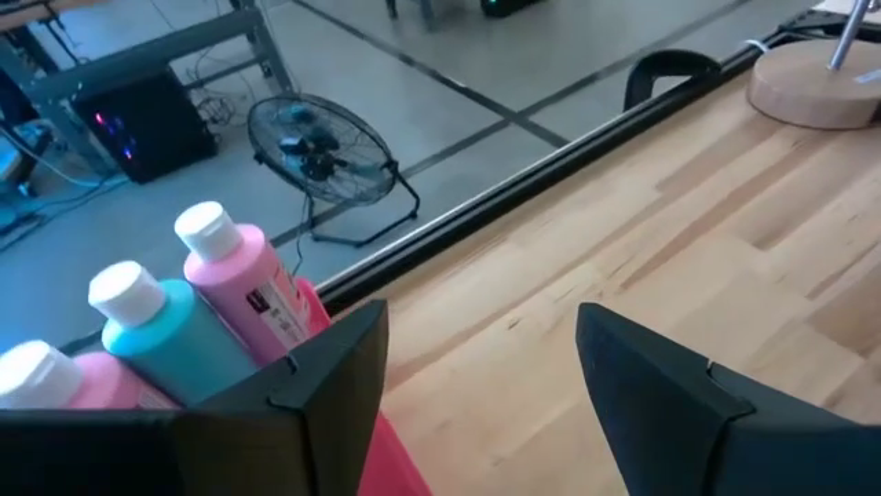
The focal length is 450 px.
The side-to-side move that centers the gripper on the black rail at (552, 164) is 10.2 centimetres to the right.
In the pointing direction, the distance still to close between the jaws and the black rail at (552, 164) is 37.0 centimetres.
